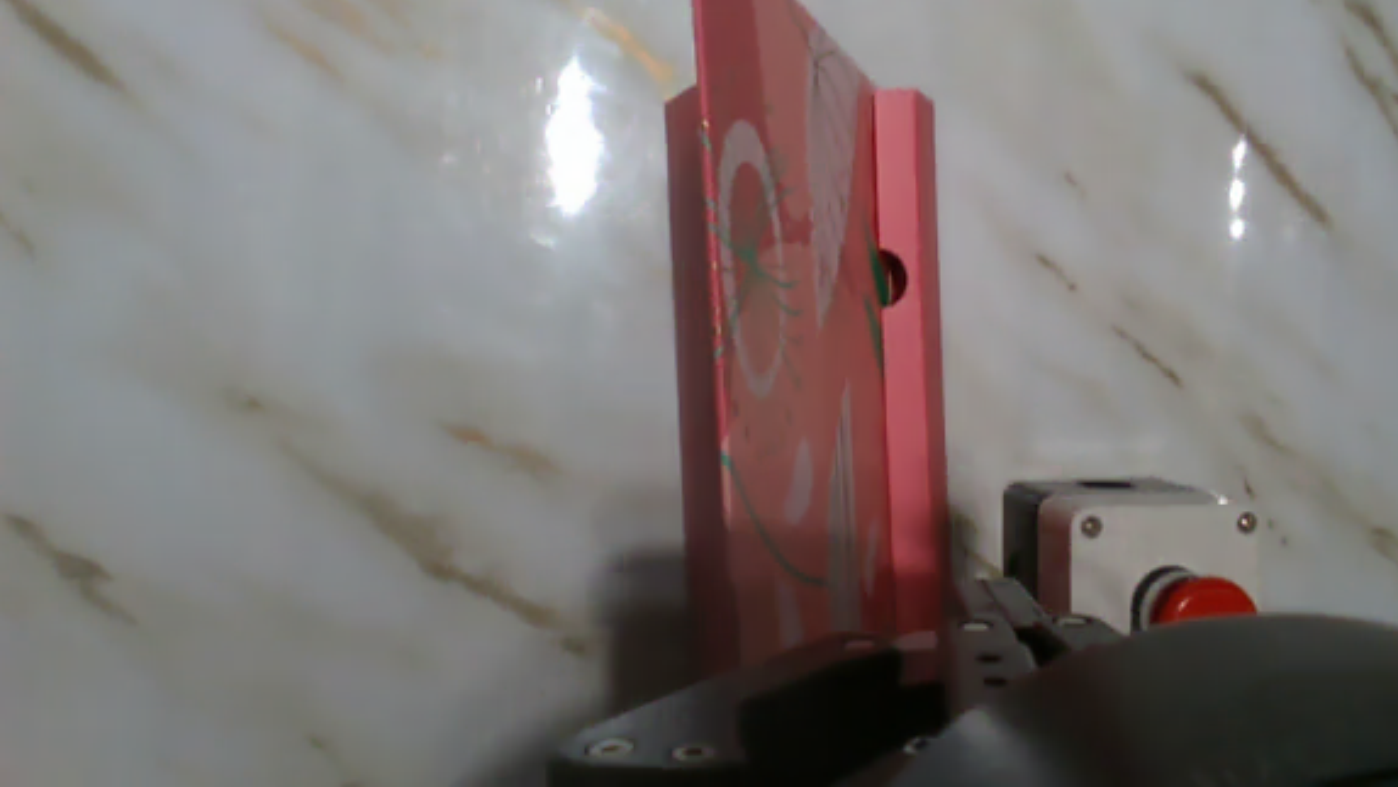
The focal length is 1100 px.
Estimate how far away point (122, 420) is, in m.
0.385
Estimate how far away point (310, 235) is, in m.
0.394
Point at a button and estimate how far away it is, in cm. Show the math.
Position in the image: (1204, 595)
Endpoints: (1158, 603), (1245, 593)
Size in the image = √((1245 − 1158)² + (603 − 593)²) = 88 px
Physical size ≈ 2.7 cm
Distance from the camera = focal length × physical size ÷ size in the image = 1100 × 2.7 ÷ 88 = 33.8 cm
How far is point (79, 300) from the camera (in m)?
0.381
